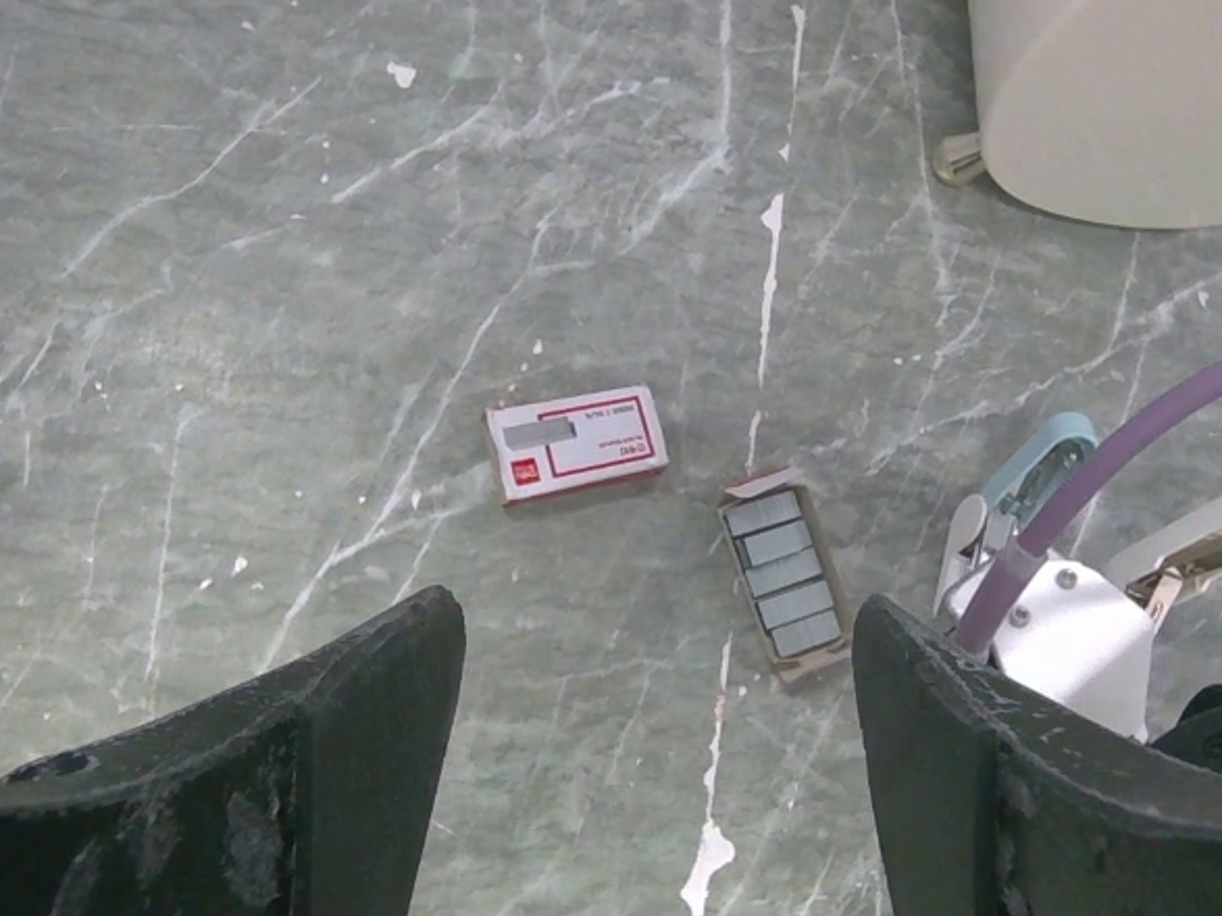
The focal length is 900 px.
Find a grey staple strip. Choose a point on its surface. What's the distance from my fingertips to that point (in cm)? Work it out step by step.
Where the fingertips would meet: at (654, 610), depth: about 14.9 cm
Grey staple strip: at (769, 577), depth: about 38.5 cm
Forward = object depth - fingertip depth = 38.5 - 14.9 = 23.6 cm
Right of the fingertips: about 3.9 cm
Down from the fingertips: about 1.4 cm
Distance = sqrt(forward^2 + right^2 + down^2) = sqrt(23.6^2 + 3.9^2 + 1.4^2) = 24.0 cm
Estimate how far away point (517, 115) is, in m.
0.40
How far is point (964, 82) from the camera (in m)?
0.49
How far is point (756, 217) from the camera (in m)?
0.43
